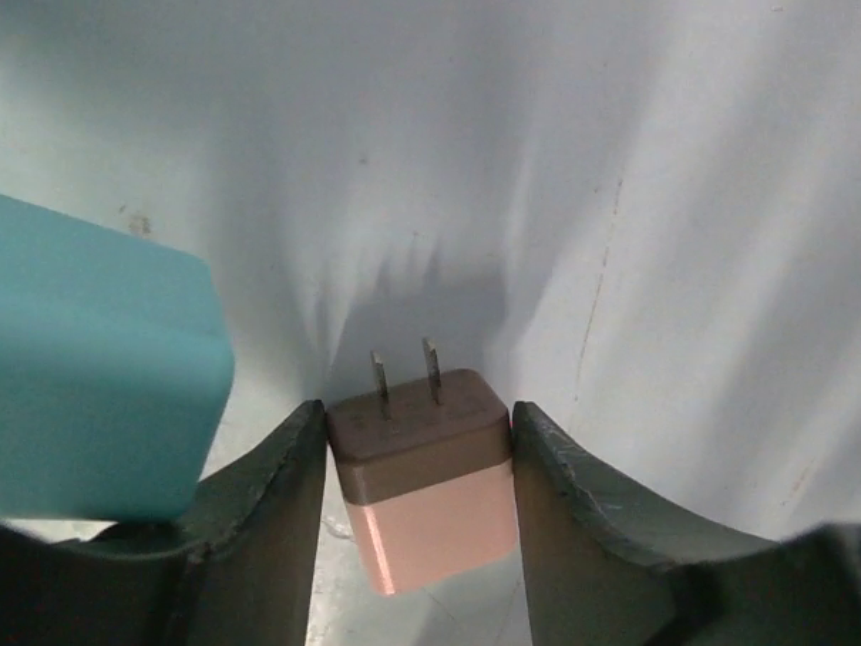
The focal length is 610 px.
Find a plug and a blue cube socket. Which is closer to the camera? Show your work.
Plug: at (420, 433), depth ≈ 13.6 cm
Blue cube socket: at (30, 356), depth ≈ 5.9 cm
Depths: 5.9 < 13.6
Answer: blue cube socket
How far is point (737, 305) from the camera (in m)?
0.182
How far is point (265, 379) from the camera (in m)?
0.144
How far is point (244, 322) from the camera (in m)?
0.136
